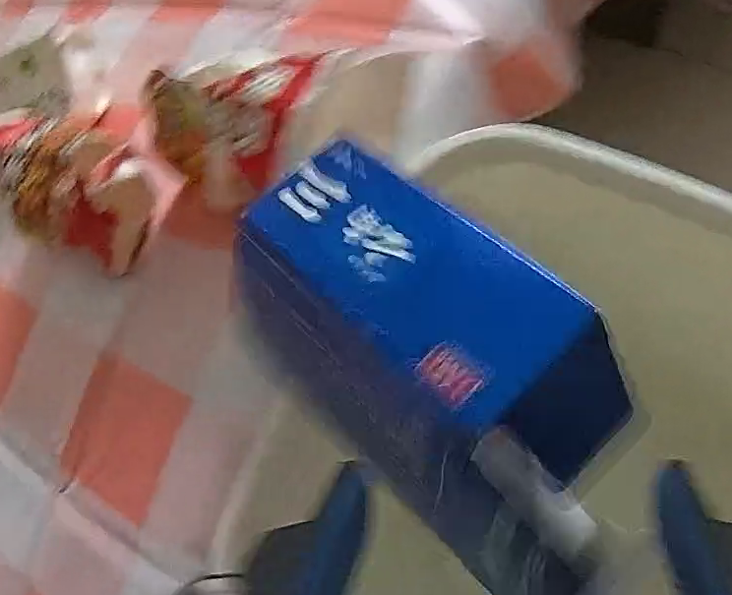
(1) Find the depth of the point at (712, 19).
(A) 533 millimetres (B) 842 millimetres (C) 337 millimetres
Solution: (A) 533 millimetres
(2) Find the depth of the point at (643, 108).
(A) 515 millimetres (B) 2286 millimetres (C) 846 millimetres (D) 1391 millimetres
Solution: (A) 515 millimetres
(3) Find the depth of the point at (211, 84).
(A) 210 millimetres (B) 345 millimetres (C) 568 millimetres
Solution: (A) 210 millimetres
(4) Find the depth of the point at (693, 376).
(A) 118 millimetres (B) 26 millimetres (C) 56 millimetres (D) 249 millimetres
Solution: (D) 249 millimetres
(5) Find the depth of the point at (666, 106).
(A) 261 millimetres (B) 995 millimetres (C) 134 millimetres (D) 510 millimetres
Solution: (D) 510 millimetres
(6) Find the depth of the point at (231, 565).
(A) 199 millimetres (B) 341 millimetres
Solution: (A) 199 millimetres
